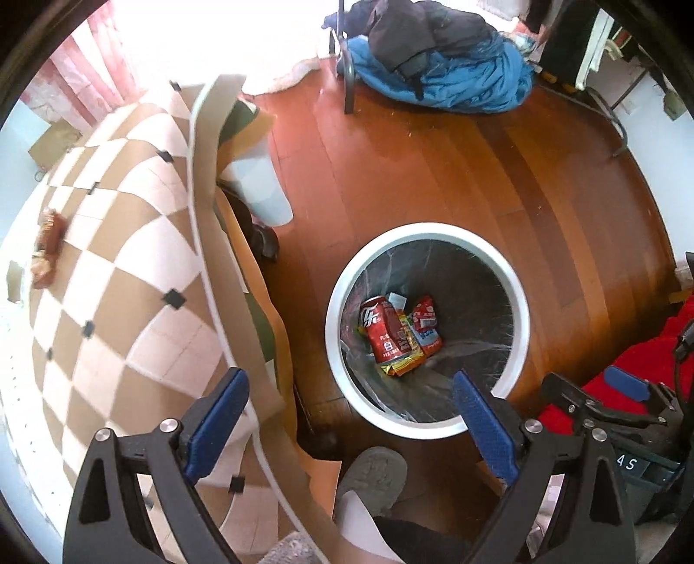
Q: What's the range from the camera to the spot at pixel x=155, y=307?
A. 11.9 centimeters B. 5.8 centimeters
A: A
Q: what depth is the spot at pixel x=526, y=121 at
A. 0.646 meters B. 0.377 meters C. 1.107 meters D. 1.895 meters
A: A
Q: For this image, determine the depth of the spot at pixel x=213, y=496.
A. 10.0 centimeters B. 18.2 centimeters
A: A
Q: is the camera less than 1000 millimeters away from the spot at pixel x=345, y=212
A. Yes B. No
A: A
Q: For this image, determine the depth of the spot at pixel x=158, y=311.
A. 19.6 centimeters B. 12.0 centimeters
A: B
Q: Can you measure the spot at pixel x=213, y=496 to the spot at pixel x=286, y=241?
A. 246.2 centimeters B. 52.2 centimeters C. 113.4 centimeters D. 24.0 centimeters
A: B
